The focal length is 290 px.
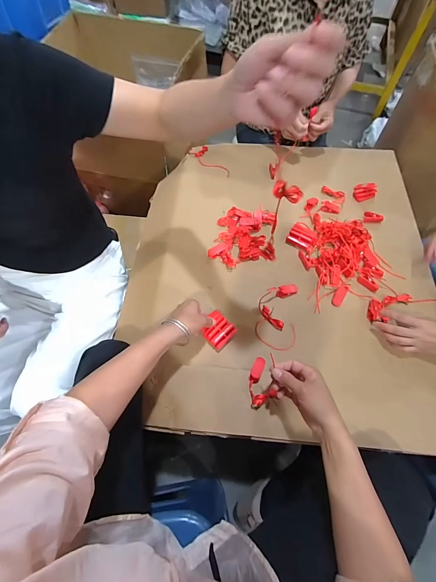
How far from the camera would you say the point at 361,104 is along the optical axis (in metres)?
1.87

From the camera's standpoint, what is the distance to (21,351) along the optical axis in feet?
2.03

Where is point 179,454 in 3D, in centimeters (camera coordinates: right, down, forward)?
(-11.7, 49.7, 87.4)

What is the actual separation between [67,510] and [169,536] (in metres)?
0.27

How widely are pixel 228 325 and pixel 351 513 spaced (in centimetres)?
34.5

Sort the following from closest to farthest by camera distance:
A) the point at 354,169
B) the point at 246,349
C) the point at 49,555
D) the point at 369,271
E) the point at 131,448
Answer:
the point at 49,555 < the point at 131,448 < the point at 246,349 < the point at 369,271 < the point at 354,169

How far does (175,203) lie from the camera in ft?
2.55

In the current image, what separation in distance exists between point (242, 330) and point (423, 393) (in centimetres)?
38.3

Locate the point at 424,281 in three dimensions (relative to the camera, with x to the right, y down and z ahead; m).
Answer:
(0.493, -0.022, 0.684)

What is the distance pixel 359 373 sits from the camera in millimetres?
631

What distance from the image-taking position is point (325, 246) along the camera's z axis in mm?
687

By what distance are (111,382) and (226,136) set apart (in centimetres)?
110.8

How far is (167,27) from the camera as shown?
3.941ft

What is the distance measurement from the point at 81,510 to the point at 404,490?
0.46m

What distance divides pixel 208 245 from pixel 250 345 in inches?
10.60

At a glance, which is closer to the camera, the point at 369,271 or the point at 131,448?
the point at 131,448

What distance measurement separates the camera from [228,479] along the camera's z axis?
841 mm

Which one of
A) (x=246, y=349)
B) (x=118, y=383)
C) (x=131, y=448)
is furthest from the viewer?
(x=246, y=349)

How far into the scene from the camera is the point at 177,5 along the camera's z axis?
1.88 metres

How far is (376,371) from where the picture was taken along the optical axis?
2.023 ft

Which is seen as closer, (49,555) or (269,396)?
(49,555)

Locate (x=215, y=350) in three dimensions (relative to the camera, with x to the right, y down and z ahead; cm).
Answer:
(-0.6, 12.2, 59.0)

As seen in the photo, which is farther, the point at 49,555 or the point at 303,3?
the point at 303,3
